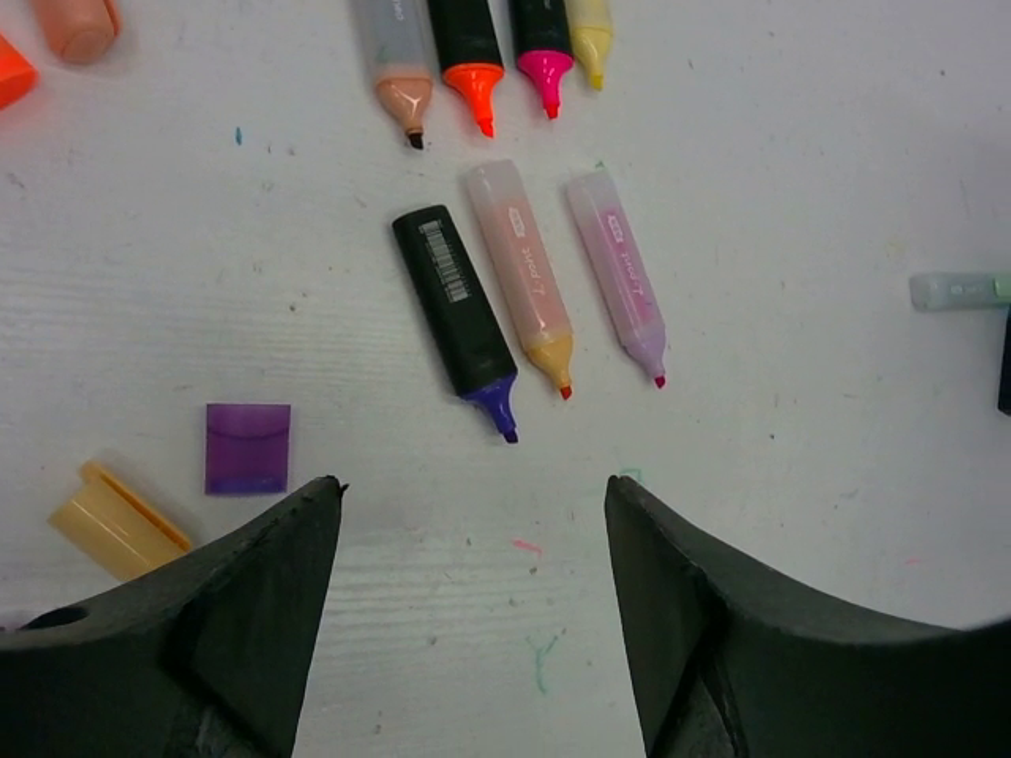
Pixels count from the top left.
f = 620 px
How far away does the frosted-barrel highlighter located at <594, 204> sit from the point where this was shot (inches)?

I'd say 10.8 inches.

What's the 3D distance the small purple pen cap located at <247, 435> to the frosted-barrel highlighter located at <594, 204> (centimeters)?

17.3 centimeters or so.

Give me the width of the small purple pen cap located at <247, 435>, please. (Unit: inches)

About 1.0 inches across.

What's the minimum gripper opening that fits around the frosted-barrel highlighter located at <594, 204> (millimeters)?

Maybe 22 millimeters.

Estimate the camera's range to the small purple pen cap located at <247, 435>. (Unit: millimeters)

202 millimeters.

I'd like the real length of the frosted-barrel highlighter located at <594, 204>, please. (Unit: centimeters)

Best guess, 10.3 centimeters.

